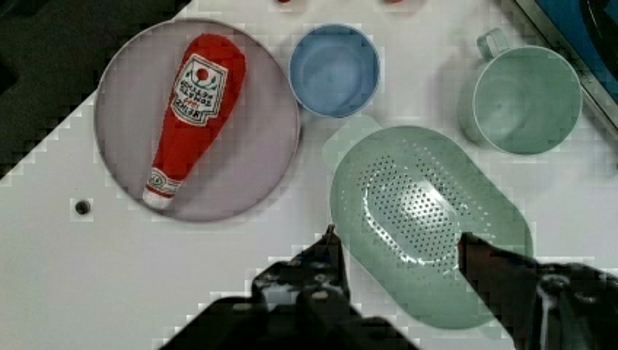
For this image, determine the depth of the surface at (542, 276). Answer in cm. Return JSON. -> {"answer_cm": 12.6}
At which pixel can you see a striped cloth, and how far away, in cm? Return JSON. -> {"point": null, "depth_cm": null}
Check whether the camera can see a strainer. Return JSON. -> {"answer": true}
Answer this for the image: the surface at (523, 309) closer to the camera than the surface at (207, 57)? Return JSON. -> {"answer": true}
